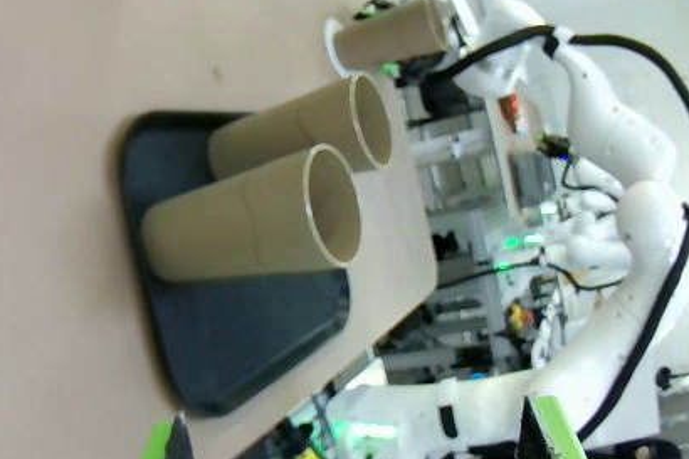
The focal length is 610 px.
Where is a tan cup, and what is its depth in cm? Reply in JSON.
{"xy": [284, 216], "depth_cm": 39.2}
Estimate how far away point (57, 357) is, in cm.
37.7
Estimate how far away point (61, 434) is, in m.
0.362
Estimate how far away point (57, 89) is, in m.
0.422
